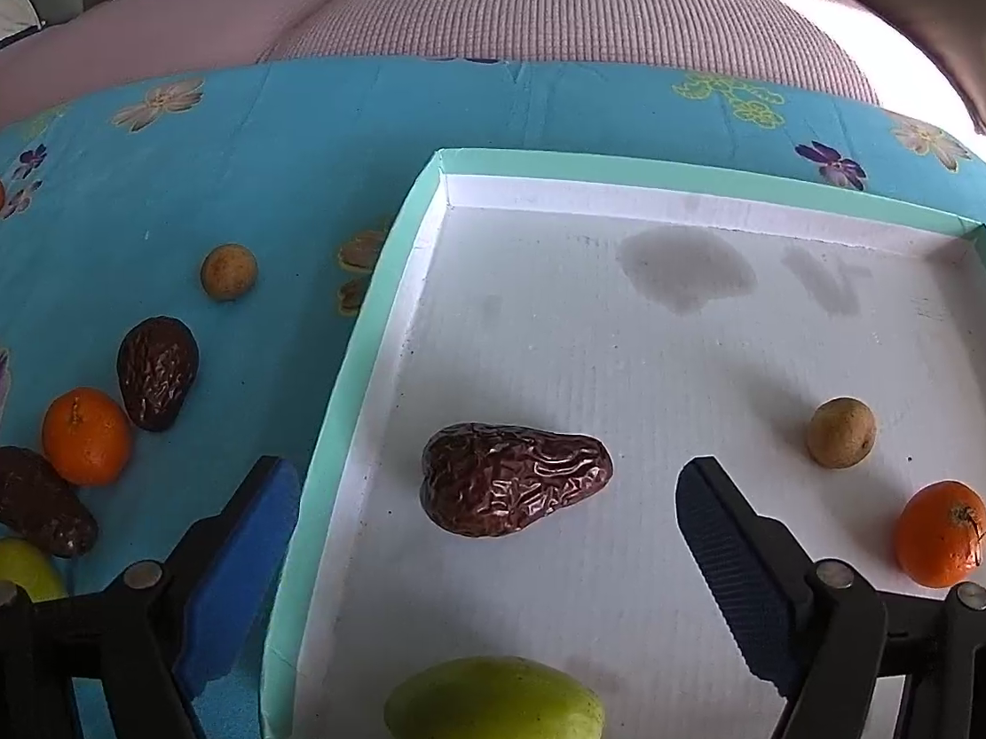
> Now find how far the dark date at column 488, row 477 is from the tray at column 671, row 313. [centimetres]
10.8 cm or so.
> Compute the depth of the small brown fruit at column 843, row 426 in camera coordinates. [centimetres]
Estimated at 14.9 cm.
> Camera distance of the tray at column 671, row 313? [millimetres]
That's 206 mm.
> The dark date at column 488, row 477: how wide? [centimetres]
3.0 cm wide.
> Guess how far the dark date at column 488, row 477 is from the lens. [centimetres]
About 13.9 cm.
